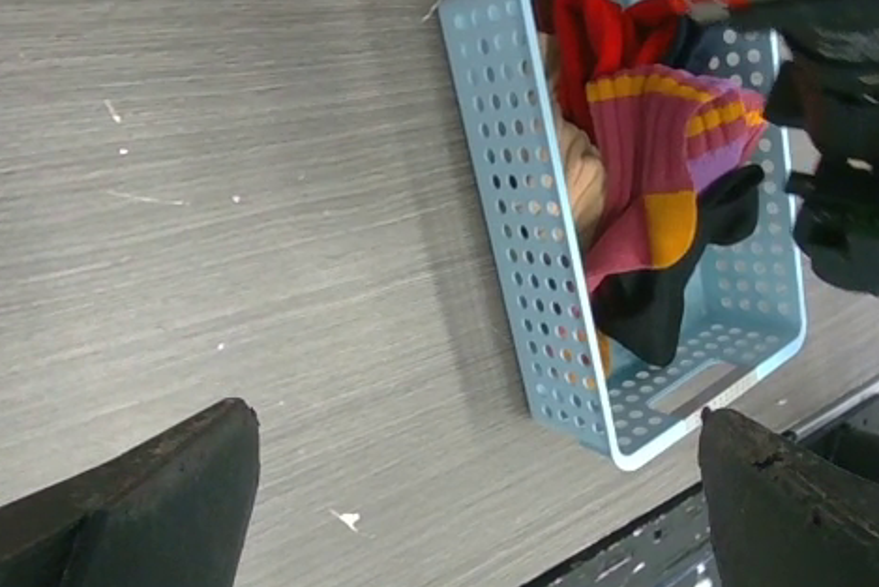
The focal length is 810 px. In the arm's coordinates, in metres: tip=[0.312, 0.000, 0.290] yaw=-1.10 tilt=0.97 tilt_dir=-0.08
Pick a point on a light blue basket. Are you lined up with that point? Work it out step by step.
Light blue basket: pixel (701, 381)
Going straight down, the gripper lands at: (109, 310)
Offset right in the image ~ 0.357 m
Offset up in the image ~ -0.063 m
Image right, in the arm's axes = (cos(yaw), sin(yaw)) = (cos(-1.10), sin(-1.10)) = (0.454, -0.891)
Image up, in the arm's axes = (-sin(yaw), cos(yaw)) = (0.891, 0.454)
Move = offset right * image right + offset up * image up = 0.357 * (0.454, -0.891) + (-0.063) * (0.891, 0.454) = (0.106, -0.347) m
New position = tip + move = (0.312, 0.000) + (0.106, -0.347) = (0.418, -0.347) m
Length of the move = sqrt(0.106**2 + (-0.347)**2) = 0.363 m
Lined up (within 0.02 m)? 0.363 >= 0.02, so no
